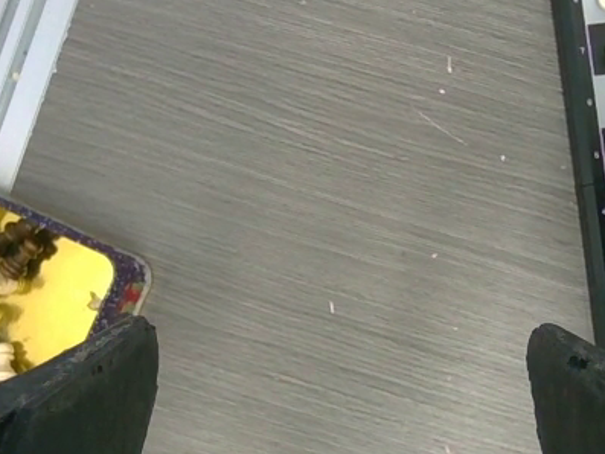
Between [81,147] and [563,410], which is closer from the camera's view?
[563,410]

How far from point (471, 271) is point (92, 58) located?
277 millimetres

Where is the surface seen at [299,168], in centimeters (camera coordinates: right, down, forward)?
(-0.1, -3.6, 41.2)

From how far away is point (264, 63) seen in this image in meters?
0.423

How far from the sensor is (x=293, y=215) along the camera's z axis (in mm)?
409

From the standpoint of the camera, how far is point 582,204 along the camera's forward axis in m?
0.375

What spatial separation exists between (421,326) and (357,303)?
0.041 m

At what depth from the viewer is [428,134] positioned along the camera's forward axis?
40.4 cm

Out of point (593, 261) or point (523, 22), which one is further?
point (523, 22)

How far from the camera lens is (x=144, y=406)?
0.141 meters

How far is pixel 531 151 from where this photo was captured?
394 millimetres

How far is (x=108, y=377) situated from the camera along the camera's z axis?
12.1 cm

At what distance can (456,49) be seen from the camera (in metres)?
0.408

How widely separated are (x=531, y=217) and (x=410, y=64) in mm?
120

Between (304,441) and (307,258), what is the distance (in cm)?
11.0

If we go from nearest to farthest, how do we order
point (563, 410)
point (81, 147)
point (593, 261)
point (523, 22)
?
point (563, 410) → point (593, 261) → point (523, 22) → point (81, 147)

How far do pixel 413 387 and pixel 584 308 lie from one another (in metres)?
0.112

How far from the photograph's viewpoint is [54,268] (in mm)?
428

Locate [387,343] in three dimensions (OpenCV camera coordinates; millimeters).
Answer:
(52, 70, 392)

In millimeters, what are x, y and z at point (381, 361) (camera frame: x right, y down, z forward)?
(48, 81, 392)

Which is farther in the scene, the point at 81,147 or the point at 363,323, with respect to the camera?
the point at 81,147

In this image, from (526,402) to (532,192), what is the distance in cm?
12.6

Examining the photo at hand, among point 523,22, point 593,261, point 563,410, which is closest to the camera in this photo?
point 563,410
